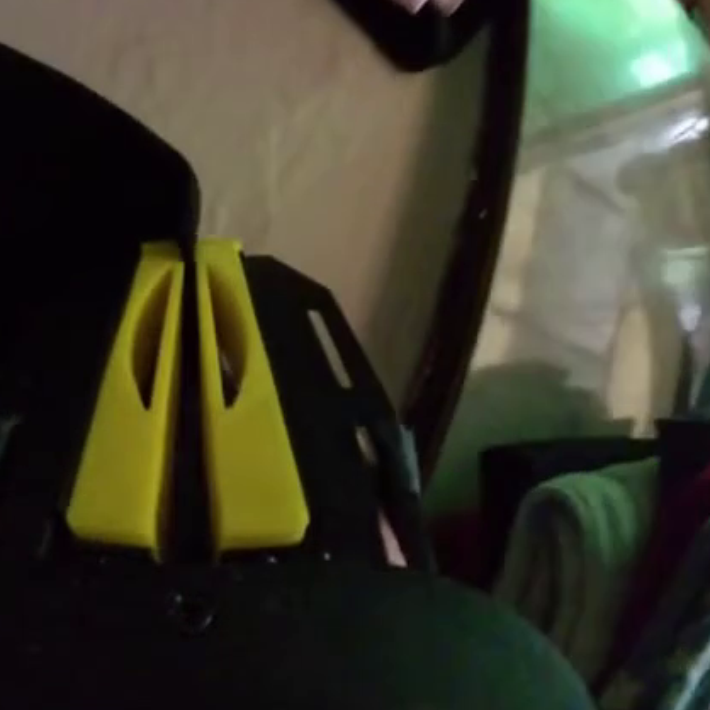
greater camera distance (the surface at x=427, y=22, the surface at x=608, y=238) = the surface at x=608, y=238
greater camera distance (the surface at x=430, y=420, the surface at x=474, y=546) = the surface at x=430, y=420
